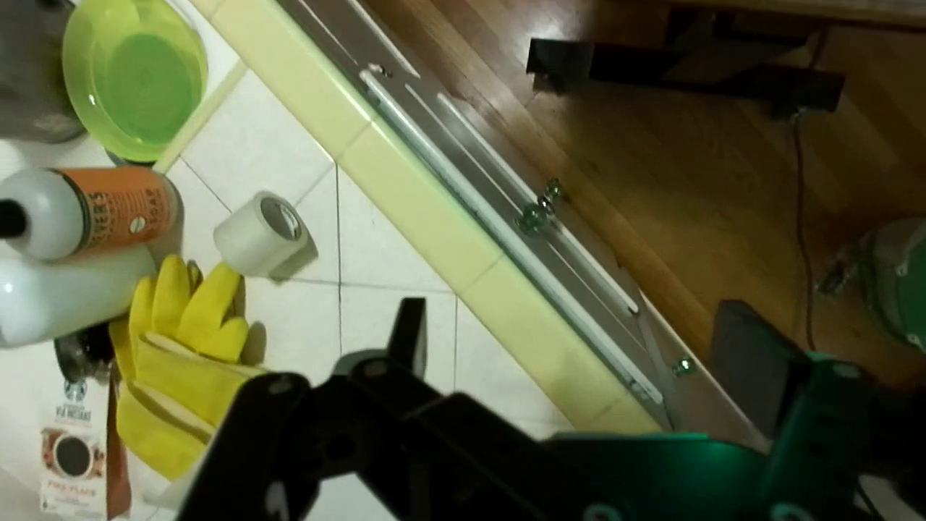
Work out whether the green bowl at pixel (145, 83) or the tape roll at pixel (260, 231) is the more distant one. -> green bowl
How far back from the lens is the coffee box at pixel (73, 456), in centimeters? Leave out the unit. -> 55.2
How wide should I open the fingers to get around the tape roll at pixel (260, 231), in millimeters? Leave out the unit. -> 73
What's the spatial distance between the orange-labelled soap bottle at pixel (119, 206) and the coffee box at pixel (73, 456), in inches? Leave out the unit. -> 12.0
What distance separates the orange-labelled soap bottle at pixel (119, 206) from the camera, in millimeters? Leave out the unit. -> 427
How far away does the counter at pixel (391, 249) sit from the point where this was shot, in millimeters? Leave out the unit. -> 464
